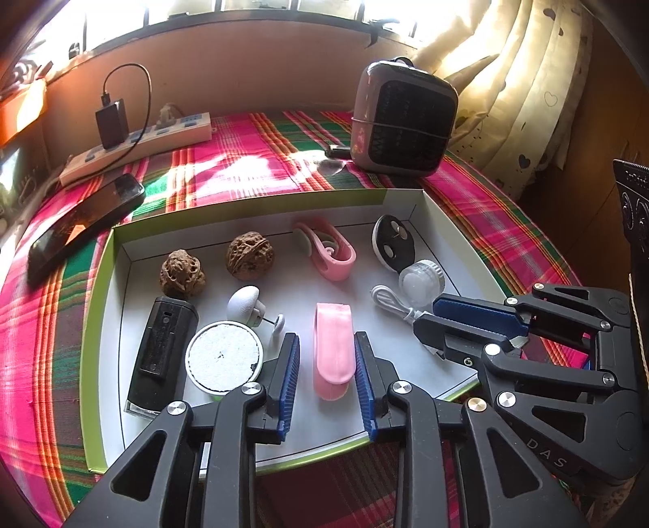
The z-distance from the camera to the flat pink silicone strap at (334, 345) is 105 millimeters.
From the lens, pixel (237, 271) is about 138 millimeters away.
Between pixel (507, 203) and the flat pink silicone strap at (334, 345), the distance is 388 millimeters.
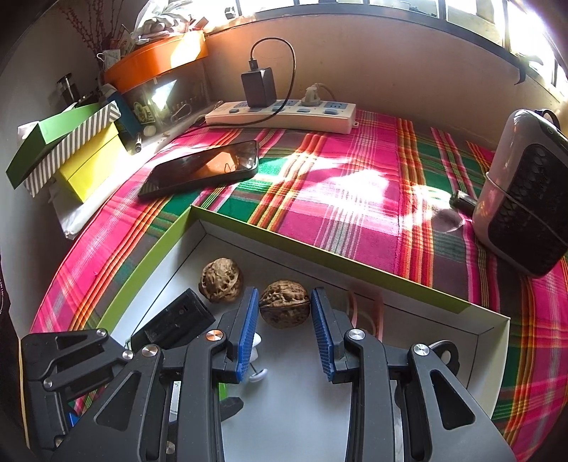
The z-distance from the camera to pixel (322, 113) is 268 millimeters.
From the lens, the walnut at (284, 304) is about 114 millimeters away.
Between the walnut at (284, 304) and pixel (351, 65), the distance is 422 millimeters.
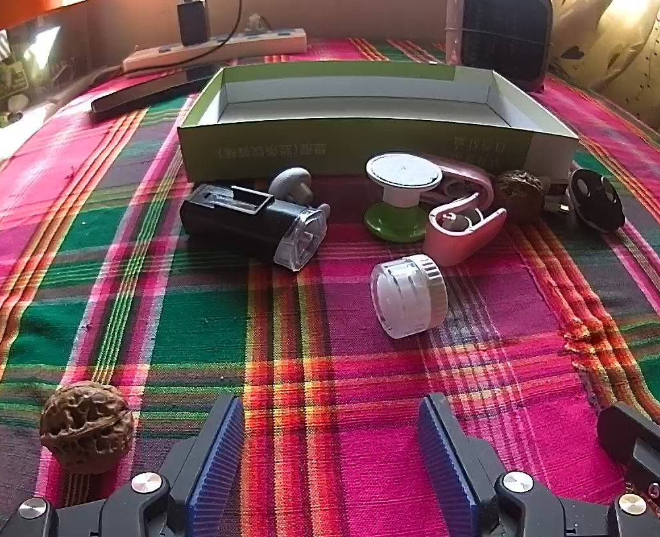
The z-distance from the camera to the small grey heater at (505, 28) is 346 millimeters.
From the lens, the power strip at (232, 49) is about 477 millimeters away.
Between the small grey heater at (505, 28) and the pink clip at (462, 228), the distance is 315 millimeters.
